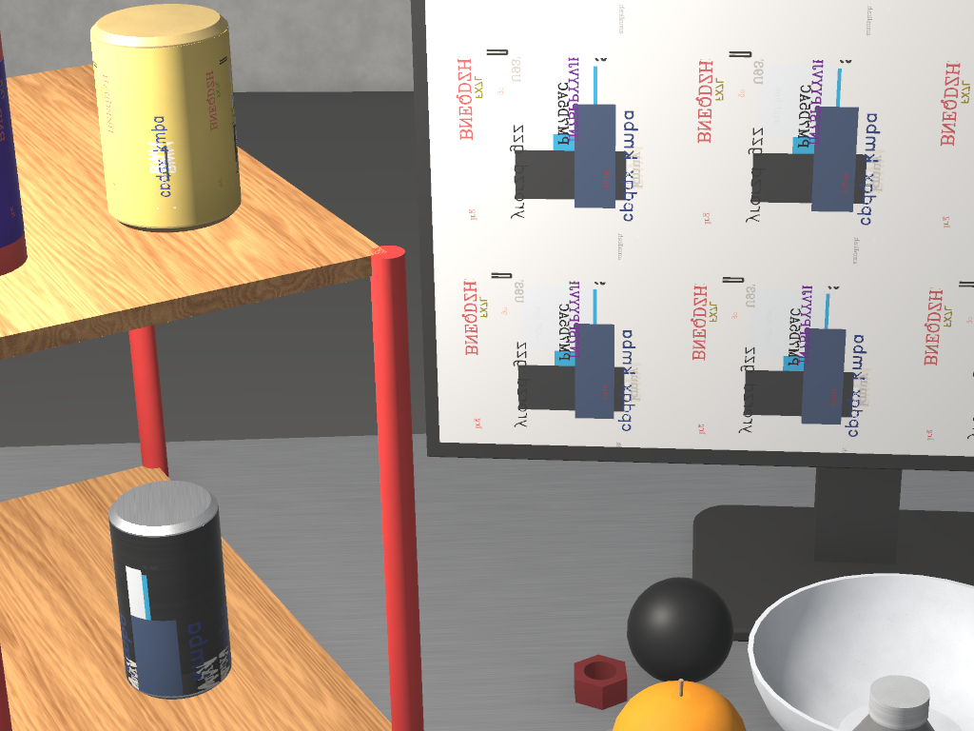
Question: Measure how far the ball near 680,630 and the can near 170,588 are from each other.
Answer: 1.0 ft

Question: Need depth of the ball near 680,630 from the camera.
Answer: 4.2 ft

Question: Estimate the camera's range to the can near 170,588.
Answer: 4.1 ft

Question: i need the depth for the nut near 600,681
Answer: 4.2 ft

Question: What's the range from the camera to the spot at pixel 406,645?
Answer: 4.0 ft

